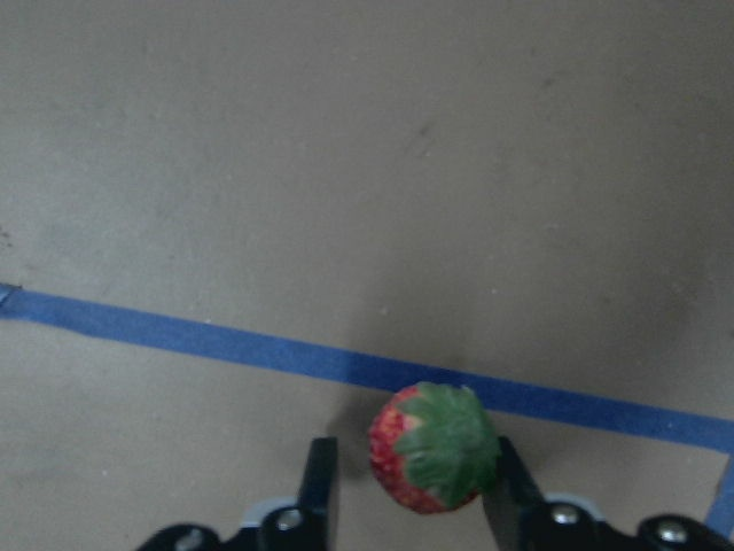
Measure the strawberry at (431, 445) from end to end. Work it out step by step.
Physical size: about 3.0 cm
Opposite edges: (403, 389), (461, 505)
Apparent size = sqrt((461 - 403)^2 + (505 - 389)^2) = 130 px
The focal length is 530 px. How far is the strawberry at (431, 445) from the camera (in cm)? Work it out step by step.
Depth = focal length * physical size / apparent size = 530 * 3.0 / 130 = 12.2 cm
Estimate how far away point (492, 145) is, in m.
0.131
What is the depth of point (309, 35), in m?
0.125
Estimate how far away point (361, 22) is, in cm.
12.4
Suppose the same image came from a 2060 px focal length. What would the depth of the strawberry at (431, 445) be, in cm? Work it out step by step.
Depth = focal length * physical size / apparent size = 2060 * 3.0 / 130 = 47.5 cm
